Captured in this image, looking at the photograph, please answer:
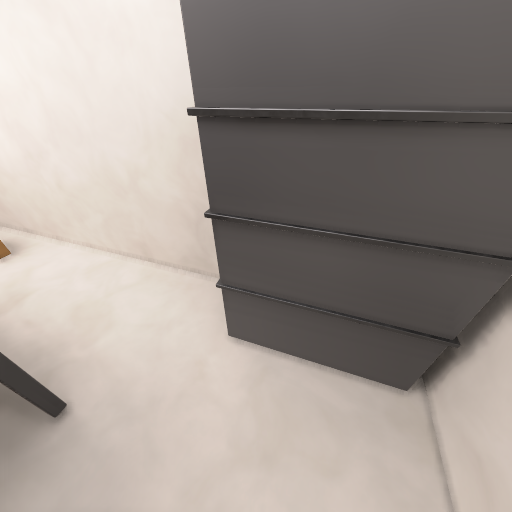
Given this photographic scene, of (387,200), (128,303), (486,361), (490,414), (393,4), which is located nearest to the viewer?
(393,4)

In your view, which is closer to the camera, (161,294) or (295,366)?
(295,366)

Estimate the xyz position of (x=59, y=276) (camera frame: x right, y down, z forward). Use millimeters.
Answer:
(-1883, 196, 2150)

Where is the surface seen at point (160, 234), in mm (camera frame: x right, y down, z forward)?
(-861, -194, 2021)

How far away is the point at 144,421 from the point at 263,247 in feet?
3.73

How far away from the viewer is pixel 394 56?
1.841 ft

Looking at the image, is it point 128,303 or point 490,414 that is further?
point 128,303

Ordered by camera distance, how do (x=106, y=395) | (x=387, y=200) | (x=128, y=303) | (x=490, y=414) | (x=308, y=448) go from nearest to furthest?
1. (x=387, y=200)
2. (x=490, y=414)
3. (x=308, y=448)
4. (x=106, y=395)
5. (x=128, y=303)

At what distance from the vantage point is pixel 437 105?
1.922ft

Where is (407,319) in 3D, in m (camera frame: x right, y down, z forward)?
(0.682, 0.286, 1.009)

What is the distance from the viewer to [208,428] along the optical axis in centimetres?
117.7

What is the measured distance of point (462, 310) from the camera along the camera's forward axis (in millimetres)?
896

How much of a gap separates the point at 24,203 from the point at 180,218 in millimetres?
2047

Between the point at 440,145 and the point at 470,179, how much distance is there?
138mm

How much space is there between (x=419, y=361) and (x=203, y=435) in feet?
3.82

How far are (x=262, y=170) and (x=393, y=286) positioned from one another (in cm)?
71.5

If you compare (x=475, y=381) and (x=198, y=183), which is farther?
(x=198, y=183)

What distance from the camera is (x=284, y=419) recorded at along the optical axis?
120.5 cm

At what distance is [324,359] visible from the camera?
1391mm

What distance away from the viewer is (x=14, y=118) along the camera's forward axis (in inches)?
70.93

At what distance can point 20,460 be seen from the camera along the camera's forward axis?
42.65 inches

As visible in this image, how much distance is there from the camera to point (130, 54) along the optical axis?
4.095ft

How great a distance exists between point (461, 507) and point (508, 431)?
0.43 m
